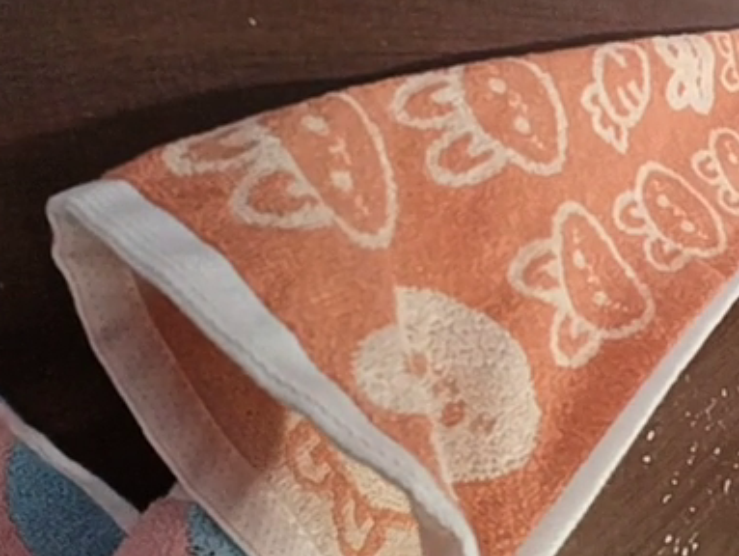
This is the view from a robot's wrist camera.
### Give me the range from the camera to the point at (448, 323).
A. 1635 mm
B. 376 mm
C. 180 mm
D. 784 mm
C

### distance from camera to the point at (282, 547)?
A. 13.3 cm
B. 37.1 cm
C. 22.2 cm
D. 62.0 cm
A

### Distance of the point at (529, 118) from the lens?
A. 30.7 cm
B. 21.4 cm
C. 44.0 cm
B

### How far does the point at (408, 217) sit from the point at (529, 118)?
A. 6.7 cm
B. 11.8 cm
A

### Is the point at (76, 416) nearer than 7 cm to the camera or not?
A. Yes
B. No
B

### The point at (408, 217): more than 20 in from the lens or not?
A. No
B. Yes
A

